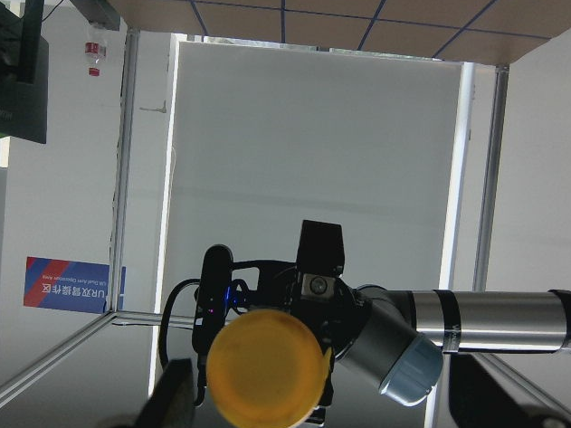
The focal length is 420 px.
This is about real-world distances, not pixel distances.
Can you estimate how far pixel (329, 188) is from pixel (252, 293)?
=> ~208 cm
Between pixel (499, 78) and pixel (314, 211), what's closest to the camera?
=> pixel (499, 78)
Depth to pixel (264, 197), please.
=> ~241 cm
Find the depth of pixel (463, 342).
=> ~48 cm
Pixel (83, 187) — depth?
=> ~240 cm
Looking at this photo, what's the depth of pixel (329, 188)?
=> ~238 cm
Pixel (252, 293) is how far from the camera?
=> ~34 cm
